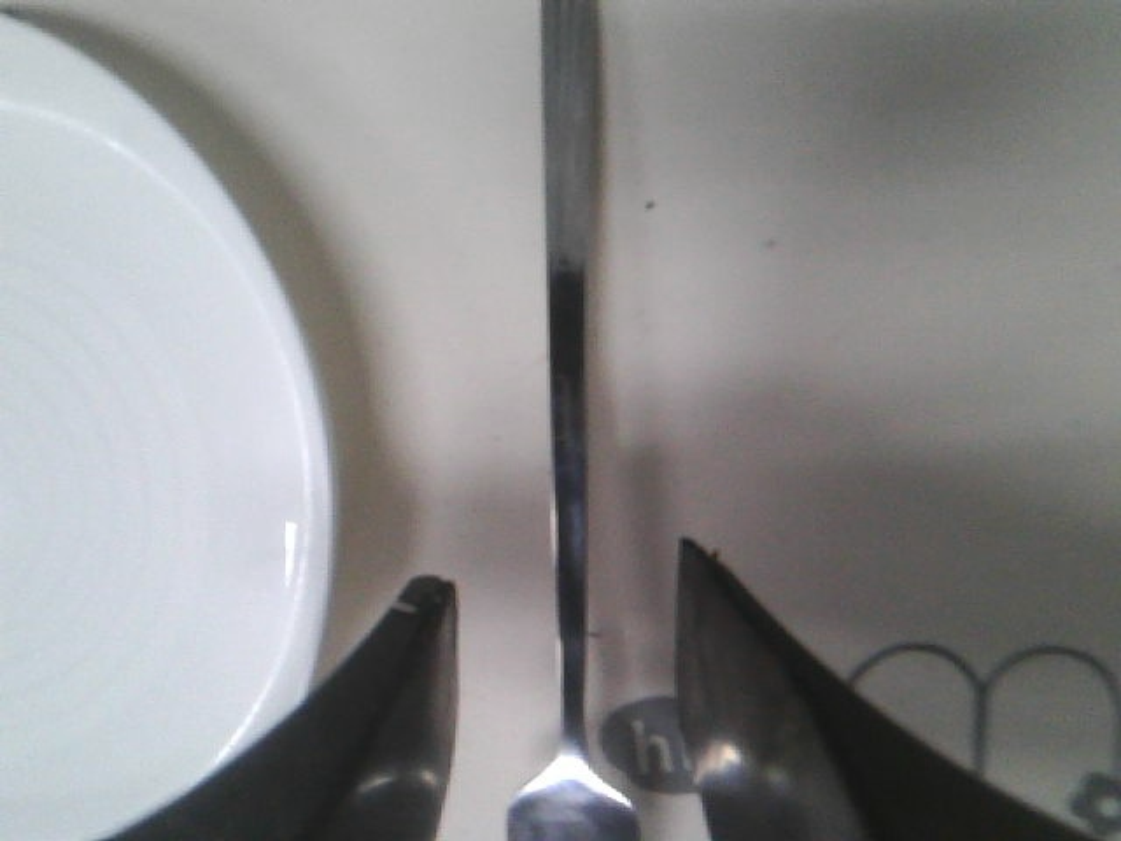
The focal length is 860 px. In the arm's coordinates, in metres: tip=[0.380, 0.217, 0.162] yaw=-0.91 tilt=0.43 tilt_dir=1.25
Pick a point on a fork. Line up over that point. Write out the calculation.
Fork: at (564, 440)
Where the gripper would land: (630, 573)
Gap right in the picture ≈ -0.012 m
Gap up in the picture ≈ 0.024 m
Picture right, in the arm's axes = (cos(yaw), sin(yaw)) = (cos(-0.91), sin(-0.91)) = (0.614, -0.790)
Picture up, in the arm's axes = (-sin(yaw), cos(yaw)) = (0.790, 0.614)
Move = gap right * picture right + gap up * picture up = -0.012 * (0.614, -0.790) + 0.024 * (0.790, 0.614) = (0.012, 0.024) m
New position = tip + move = (0.380, 0.217) + (0.012, 0.024) = (0.392, 0.241) m
Length of the move = sqrt(0.012^2 + 0.024^2) = 0.027 m
Already lined up (within 0.02 m)? 0.027 >= 0.02, so no
